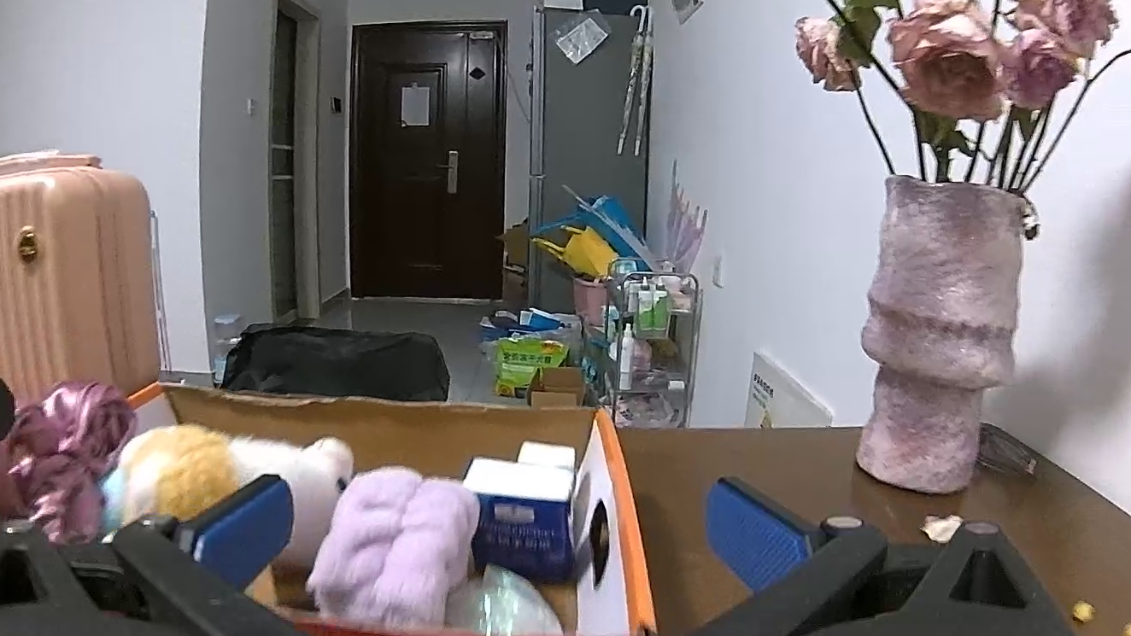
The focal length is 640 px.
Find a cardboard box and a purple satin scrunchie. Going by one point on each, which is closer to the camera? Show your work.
Cardboard box: at (559, 388), depth ~ 217.5 cm
Purple satin scrunchie: at (46, 472), depth ~ 24.5 cm
Compare the depths: 24.5 < 217.5
Answer: purple satin scrunchie
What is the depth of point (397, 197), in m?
4.729
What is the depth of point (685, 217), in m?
2.163
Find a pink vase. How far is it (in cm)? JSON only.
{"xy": [943, 295], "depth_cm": 37.6}
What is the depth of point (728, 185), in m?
1.694
